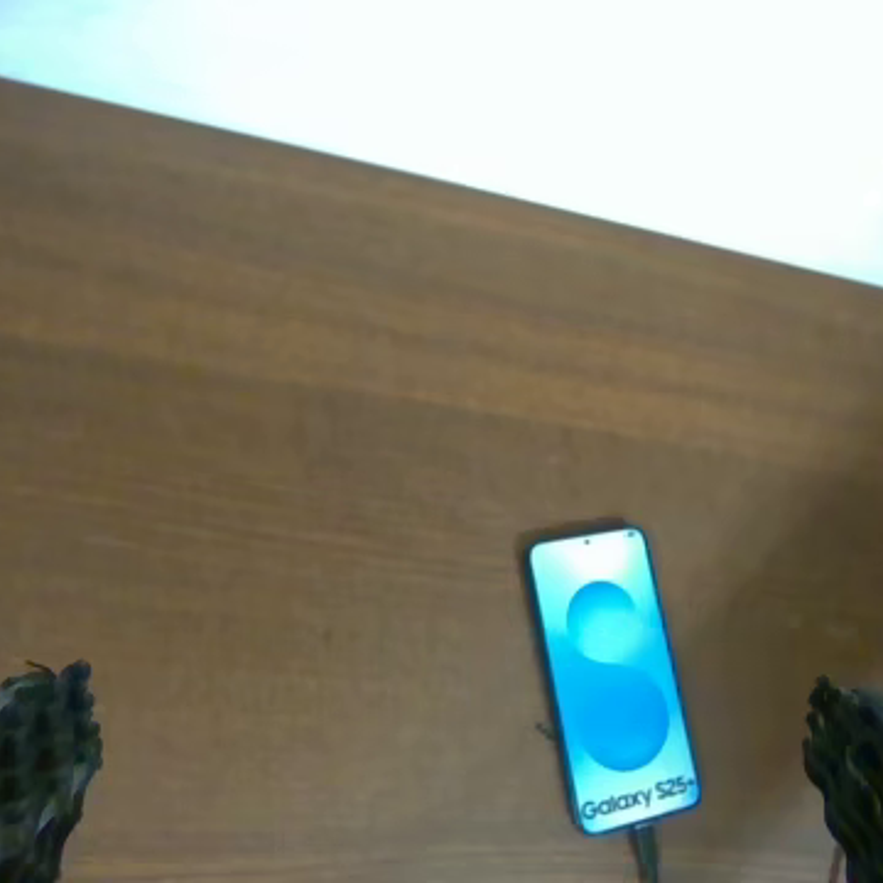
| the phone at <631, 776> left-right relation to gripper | right |
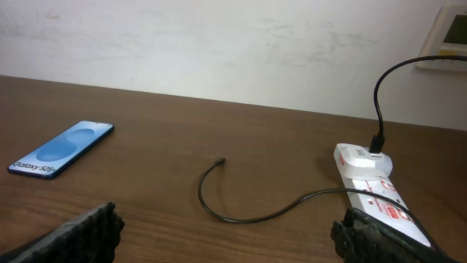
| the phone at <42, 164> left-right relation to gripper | left |
